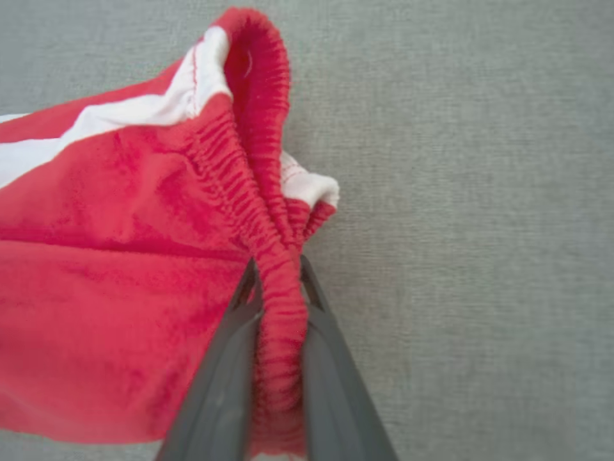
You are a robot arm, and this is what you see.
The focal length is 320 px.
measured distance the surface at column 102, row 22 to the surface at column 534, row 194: 0.25 m
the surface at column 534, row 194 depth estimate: 0.13 m
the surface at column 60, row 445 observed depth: 0.13 m
